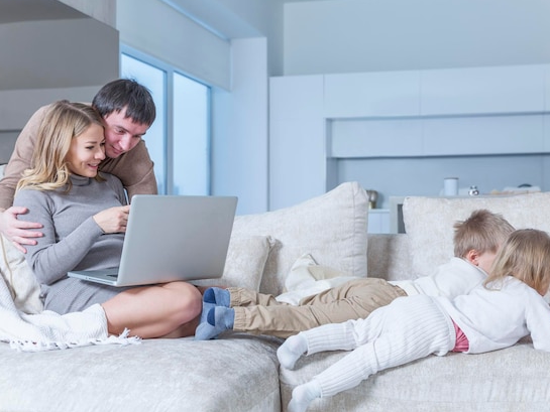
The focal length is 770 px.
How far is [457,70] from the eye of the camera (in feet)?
21.4

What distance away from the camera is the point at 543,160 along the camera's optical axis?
22.4 ft

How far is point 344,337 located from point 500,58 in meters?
5.56

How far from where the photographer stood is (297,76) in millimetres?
7205

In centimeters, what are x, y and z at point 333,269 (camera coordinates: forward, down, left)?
(275, 23, -21)

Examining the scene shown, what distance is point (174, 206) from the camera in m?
2.05

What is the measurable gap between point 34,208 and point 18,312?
0.31 m

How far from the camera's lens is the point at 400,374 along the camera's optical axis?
2005 mm

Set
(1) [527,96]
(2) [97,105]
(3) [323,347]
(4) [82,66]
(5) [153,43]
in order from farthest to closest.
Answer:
(1) [527,96], (5) [153,43], (4) [82,66], (2) [97,105], (3) [323,347]

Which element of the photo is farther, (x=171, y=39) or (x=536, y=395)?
(x=171, y=39)

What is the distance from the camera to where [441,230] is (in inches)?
108

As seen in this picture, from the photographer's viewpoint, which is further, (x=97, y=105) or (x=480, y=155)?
(x=480, y=155)

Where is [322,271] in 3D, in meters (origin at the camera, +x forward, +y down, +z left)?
(2.69, 0.23, -0.17)

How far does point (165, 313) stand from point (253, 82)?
5069 mm

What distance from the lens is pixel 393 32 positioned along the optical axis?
7.24 m

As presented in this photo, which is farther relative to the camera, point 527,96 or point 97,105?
point 527,96

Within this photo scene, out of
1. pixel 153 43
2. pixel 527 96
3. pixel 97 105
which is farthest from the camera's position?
pixel 527 96

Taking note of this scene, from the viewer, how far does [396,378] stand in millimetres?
2005

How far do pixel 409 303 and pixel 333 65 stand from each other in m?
5.50

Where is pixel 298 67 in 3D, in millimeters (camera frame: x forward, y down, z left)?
(7513, -1347, -226)

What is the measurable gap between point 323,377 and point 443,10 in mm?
5826

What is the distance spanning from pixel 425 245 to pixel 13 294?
1.40 metres

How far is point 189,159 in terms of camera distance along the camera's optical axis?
654 cm
